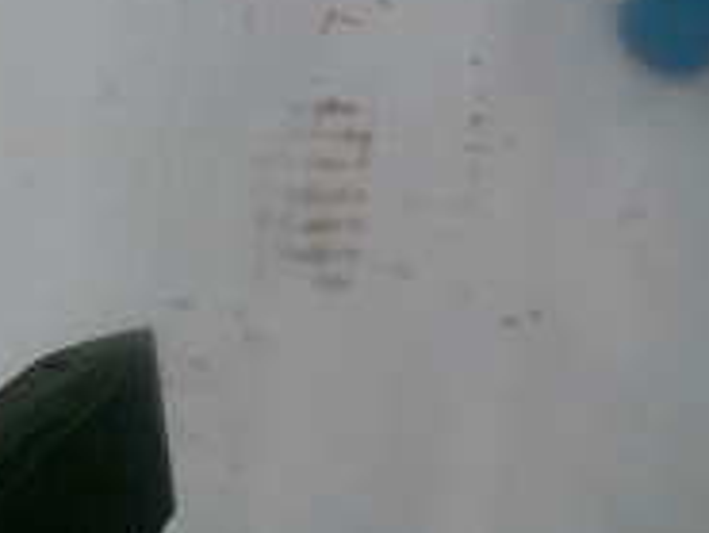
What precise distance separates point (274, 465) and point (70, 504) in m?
0.257

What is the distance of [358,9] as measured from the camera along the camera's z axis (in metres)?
0.326

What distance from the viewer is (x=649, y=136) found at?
308mm

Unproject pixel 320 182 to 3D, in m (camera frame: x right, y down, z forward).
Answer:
(-0.012, -0.032, 0.326)

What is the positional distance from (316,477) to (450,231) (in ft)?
0.355

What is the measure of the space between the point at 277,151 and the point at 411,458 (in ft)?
0.423

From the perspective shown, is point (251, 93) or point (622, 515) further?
point (251, 93)

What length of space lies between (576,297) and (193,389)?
0.153 m

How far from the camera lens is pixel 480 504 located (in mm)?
313

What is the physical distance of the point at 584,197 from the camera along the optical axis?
0.311 meters

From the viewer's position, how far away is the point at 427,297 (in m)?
0.319

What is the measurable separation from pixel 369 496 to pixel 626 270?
13.2 cm

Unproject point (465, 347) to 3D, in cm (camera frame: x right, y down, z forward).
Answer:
(4.3, 3.1, 31.6)

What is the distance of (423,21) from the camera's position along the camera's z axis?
1.056 feet

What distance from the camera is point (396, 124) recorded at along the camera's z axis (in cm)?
32.2

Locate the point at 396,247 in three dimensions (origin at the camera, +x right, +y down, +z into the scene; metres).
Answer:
(0.017, -0.007, 0.321)

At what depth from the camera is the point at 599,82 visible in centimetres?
31.2

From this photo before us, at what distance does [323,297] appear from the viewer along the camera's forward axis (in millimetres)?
324

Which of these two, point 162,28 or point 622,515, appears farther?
point 162,28

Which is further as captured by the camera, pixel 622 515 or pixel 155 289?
pixel 155 289
